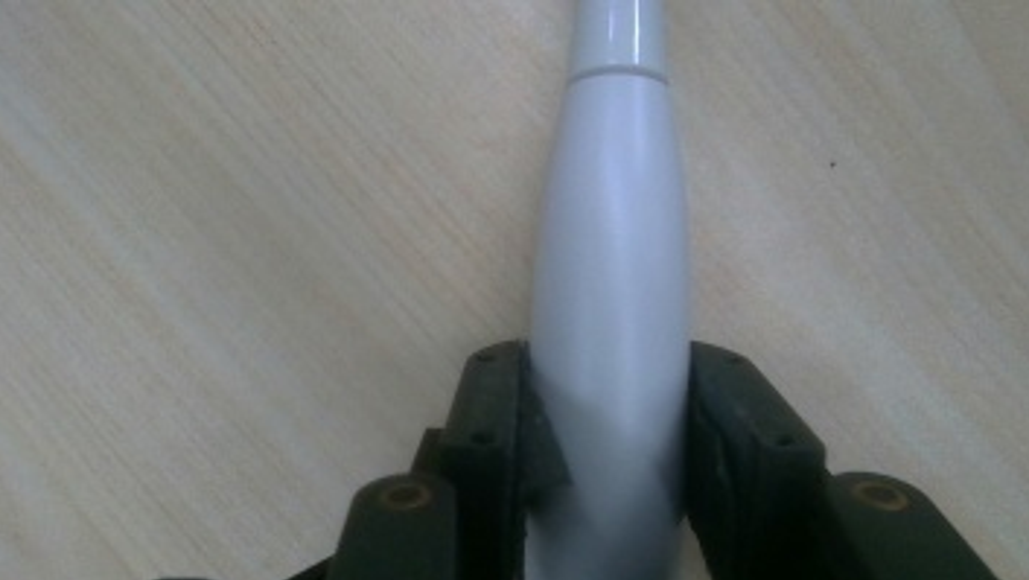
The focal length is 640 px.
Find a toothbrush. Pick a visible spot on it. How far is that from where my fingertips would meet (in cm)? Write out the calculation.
Where the fingertips would meet: at (594, 386), depth ≈ 11.2 cm
Toothbrush: at (610, 327), depth ≈ 8.3 cm
Ahead = object depth - fingertip depth = 8.3 - 11.2 = -2.9 cm
Right of the fingertips ≈ 0.0 cm
Down from the fingertips ≈ -0.9 cm
Straight-line distance = sqrt(ahead^2 + right^2 + down^2) = sqrt((-2.9)^2 + 0.0^2 + (-0.9)^2) = 3.0 cm
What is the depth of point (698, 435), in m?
0.085
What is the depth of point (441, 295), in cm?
11.6
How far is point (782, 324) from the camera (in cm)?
11.5
